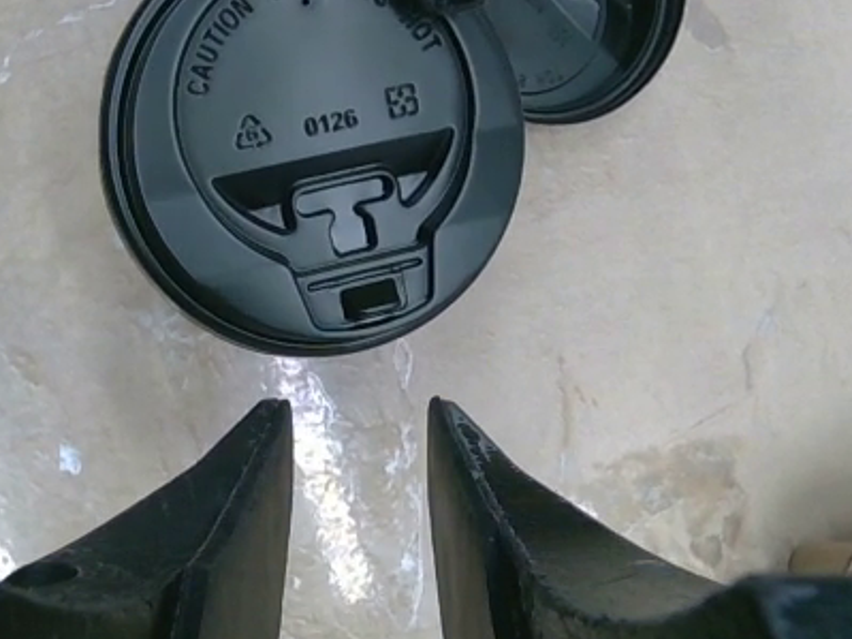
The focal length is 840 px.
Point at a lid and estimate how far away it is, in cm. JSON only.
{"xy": [314, 137], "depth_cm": 16.7}
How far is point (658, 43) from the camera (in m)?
0.284
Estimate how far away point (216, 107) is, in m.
0.162
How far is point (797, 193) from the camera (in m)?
0.325
